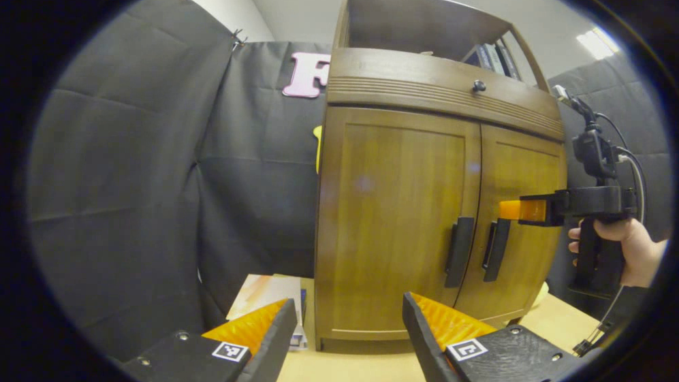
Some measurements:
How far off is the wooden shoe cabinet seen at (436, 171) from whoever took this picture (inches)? 13.2
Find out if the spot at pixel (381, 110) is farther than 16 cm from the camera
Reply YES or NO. YES
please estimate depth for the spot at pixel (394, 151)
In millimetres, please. 339
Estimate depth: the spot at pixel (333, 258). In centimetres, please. 35.5
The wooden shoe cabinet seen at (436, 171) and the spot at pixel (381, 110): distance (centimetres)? 14.9
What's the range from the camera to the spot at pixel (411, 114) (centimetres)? 33.5
